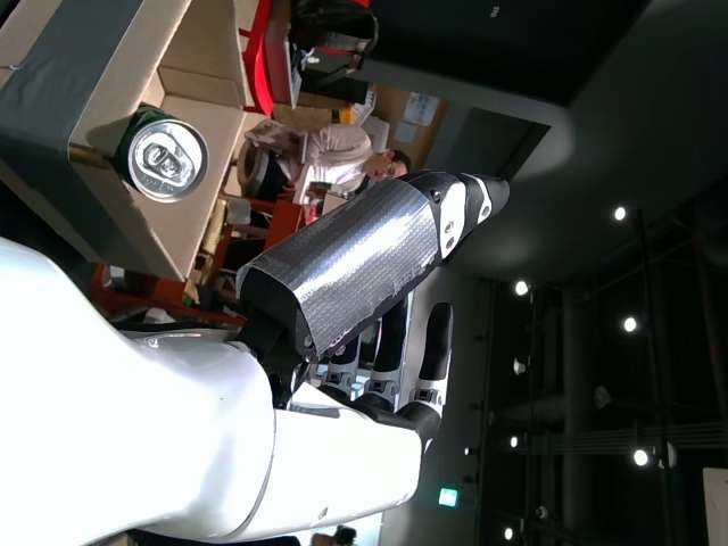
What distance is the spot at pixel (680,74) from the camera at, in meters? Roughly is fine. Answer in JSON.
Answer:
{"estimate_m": 3.05}
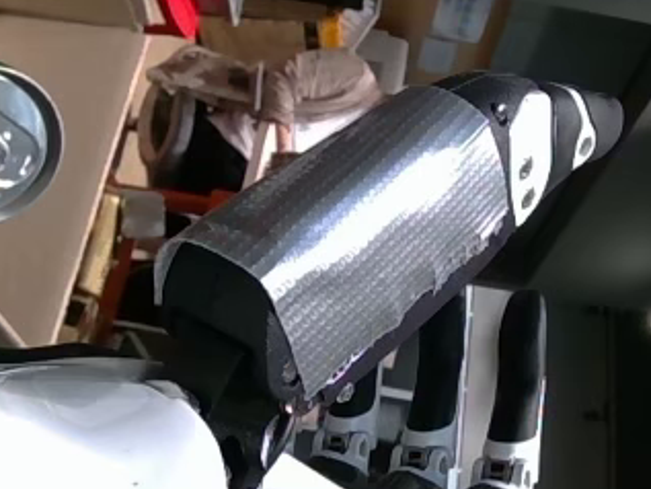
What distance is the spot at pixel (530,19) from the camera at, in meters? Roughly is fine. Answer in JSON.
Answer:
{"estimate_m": 4.23}
